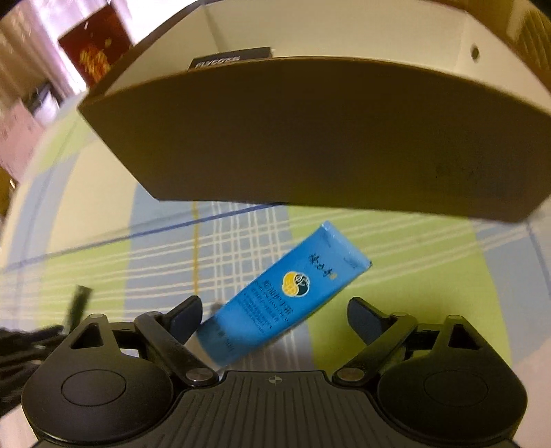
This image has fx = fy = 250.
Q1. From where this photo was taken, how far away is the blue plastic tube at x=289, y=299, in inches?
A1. roughly 5.8 inches

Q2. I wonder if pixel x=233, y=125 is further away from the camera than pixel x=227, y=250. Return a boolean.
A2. false

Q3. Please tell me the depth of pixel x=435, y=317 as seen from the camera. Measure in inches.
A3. roughly 5.4 inches

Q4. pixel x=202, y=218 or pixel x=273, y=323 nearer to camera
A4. pixel x=273, y=323

